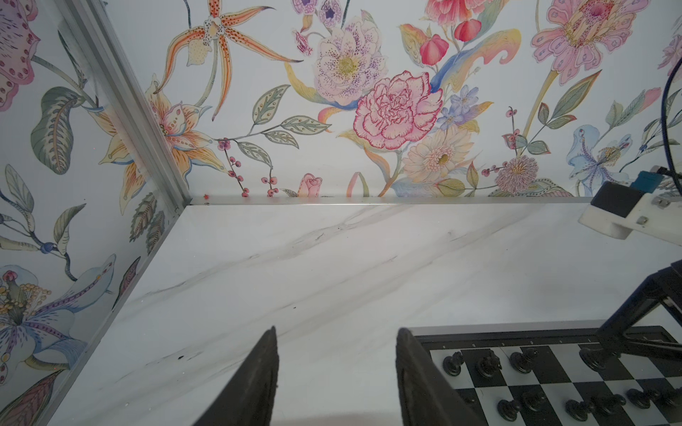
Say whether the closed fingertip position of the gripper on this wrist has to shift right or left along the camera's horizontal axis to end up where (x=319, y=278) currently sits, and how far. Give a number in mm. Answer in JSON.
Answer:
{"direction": "left", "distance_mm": 26}

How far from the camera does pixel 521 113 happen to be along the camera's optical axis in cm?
45.0

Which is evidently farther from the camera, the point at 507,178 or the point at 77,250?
the point at 507,178

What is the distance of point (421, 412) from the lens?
0.233 feet

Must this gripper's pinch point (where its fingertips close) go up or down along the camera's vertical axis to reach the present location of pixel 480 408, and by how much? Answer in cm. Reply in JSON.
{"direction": "down", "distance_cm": 13.7}

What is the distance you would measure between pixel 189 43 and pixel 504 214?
0.618 metres

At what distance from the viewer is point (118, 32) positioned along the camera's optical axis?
1.135ft

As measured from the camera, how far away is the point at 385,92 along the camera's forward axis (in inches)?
16.42

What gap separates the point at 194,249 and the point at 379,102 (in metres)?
0.397

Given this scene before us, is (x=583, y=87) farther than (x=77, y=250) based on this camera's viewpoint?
Yes

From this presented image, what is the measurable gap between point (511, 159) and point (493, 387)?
42.6 centimetres

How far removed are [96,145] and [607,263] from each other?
0.819 meters

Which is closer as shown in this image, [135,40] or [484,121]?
[135,40]

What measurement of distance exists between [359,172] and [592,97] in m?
0.444

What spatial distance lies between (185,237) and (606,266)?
70.8 centimetres

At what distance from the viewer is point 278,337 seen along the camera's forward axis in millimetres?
304

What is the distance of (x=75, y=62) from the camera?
0.322m

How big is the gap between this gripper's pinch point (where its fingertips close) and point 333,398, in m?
0.219

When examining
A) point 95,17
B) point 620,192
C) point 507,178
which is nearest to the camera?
point 620,192

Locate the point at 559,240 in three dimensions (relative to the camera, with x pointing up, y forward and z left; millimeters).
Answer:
(-56, 429, -399)

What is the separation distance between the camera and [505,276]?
374mm

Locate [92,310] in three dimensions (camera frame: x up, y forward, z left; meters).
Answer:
(-0.141, 0.347, 0.356)

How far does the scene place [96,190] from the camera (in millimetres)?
353

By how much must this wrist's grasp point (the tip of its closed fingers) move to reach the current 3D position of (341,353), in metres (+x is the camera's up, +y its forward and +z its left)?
(-0.116, 0.198, -0.006)

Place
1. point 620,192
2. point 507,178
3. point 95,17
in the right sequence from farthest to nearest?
1. point 507,178
2. point 95,17
3. point 620,192

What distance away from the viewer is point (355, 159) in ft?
1.606

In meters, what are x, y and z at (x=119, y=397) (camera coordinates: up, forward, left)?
(-0.192, 0.257, 0.235)
